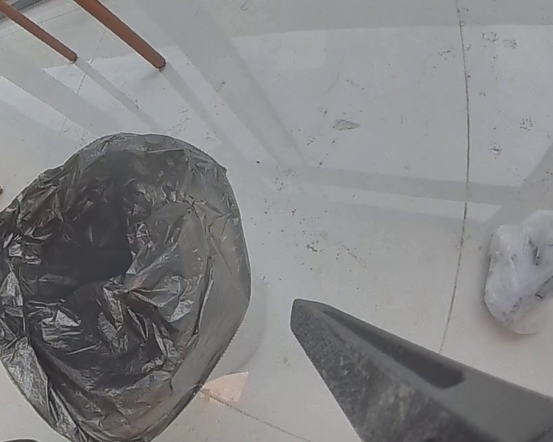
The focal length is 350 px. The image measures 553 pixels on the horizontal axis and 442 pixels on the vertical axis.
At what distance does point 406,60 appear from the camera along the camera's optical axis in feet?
1.606

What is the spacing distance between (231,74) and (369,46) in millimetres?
235

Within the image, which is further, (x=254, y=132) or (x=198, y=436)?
(x=254, y=132)

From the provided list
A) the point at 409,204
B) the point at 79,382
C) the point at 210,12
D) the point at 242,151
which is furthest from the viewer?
the point at 210,12

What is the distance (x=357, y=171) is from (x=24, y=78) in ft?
3.340

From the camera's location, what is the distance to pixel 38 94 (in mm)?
773

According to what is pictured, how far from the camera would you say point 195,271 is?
10.09 inches

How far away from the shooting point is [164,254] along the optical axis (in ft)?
0.825

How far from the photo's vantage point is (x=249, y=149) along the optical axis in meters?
0.536

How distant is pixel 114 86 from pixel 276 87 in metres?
0.383

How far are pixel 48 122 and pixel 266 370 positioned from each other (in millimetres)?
748

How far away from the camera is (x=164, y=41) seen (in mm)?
656

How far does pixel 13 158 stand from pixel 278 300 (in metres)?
0.779

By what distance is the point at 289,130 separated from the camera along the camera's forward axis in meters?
0.524

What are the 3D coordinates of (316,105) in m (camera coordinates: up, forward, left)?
(0.165, 0.518, -0.065)

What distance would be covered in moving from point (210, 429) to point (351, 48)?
575 millimetres

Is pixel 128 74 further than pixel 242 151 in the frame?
Yes

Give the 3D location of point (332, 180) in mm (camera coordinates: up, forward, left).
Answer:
(52, 489, -76)

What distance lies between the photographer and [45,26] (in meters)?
0.881

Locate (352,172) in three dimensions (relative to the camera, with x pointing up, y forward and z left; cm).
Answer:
(6.0, 48.4, -10.2)

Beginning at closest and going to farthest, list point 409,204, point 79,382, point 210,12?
point 79,382
point 409,204
point 210,12

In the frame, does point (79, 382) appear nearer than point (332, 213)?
Yes

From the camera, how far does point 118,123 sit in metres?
0.638
